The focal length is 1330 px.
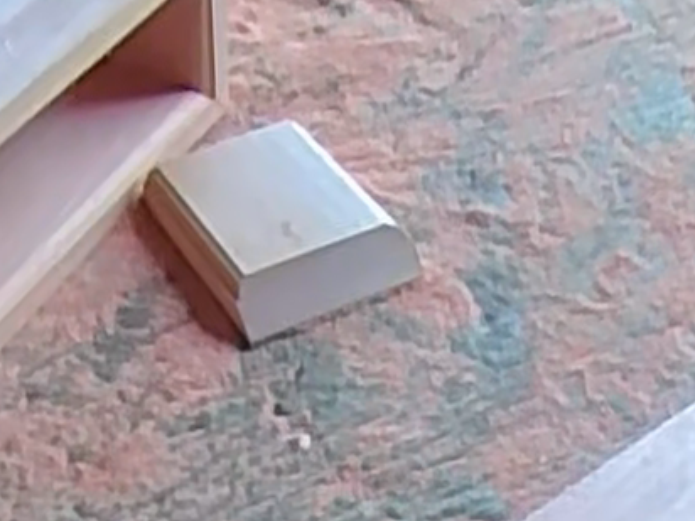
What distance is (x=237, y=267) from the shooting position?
72.7 centimetres

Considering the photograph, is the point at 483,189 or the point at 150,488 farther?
the point at 483,189

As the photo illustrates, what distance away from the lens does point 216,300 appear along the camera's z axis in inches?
28.66

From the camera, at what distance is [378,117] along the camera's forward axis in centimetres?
88.3

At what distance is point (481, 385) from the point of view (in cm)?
70.4

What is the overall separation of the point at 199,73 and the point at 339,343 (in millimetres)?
227

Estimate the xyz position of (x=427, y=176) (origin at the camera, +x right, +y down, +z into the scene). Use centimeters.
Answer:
(5.0, -5.3, 83.6)

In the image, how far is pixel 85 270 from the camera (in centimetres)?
75.3

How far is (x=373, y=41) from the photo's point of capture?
0.950 m

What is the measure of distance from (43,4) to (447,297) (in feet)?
0.899

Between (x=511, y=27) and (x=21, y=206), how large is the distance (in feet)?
1.307

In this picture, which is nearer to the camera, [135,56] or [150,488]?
[150,488]

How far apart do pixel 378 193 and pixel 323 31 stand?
0.650 ft

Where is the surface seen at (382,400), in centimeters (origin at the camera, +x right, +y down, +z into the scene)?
(1.8, 7.3, 69.5)

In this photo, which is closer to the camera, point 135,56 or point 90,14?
point 90,14

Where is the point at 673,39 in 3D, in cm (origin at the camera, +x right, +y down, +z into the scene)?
(23.1, -15.7, 96.0)

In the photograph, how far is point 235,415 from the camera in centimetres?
68.6

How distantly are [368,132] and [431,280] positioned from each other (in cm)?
15.1

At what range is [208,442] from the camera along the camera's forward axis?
0.672 meters

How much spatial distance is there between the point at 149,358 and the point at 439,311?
6.40 inches

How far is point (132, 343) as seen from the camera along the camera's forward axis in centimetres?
72.3
